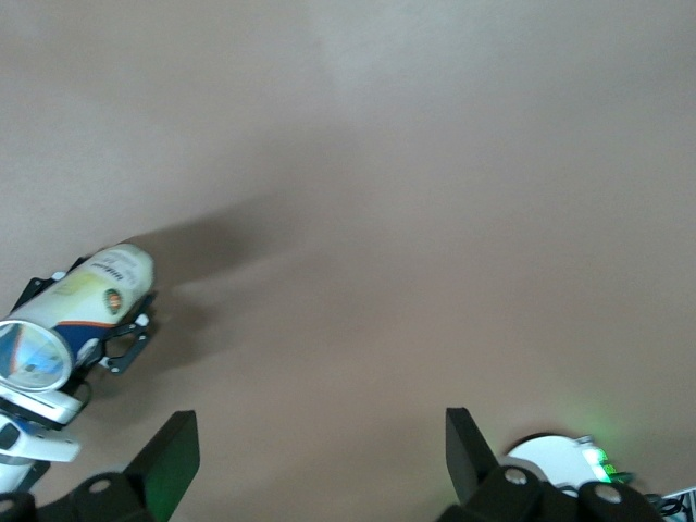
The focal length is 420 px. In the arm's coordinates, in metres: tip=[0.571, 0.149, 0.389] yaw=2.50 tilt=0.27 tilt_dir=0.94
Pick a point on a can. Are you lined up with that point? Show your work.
Can: pixel (92, 294)
Where the gripper would land: (336, 193)
Error right in the image ≈ -0.246 m
Error up in the image ≈ -0.067 m
Image right, in the arm's axes = (cos(yaw), sin(yaw)) = (cos(2.50), sin(2.50)) = (-0.801, 0.598)
Image up, in the arm's axes = (-sin(yaw), cos(yaw)) = (-0.598, -0.801)
Move = error right · image right + error up · image up = -0.246 · (-0.801, 0.598) + (-0.067) · (-0.598, -0.801) = (0.237, -0.093) m
Goal = tip + move = (0.571, 0.149) + (0.237, -0.093) = (0.808, 0.056) m
Distance to move = √(0.237² + (-0.093)²) = 0.255 m
Lined up (within 0.02 m)? 0.255 ≥ 0.02, so no
